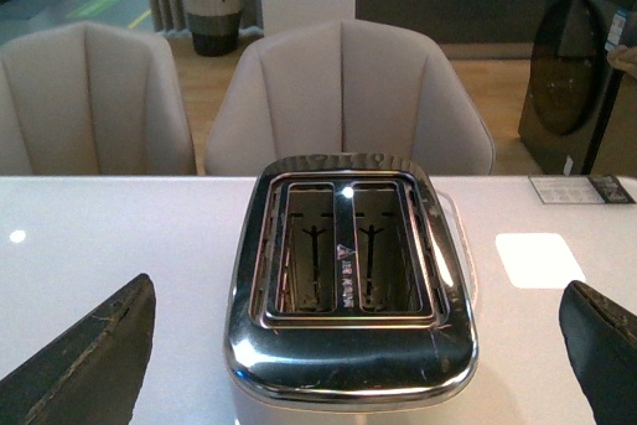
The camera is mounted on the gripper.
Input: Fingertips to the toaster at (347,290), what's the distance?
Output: About 220 mm from the toaster at (347,290).
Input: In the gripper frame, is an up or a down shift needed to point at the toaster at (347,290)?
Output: Shift down.
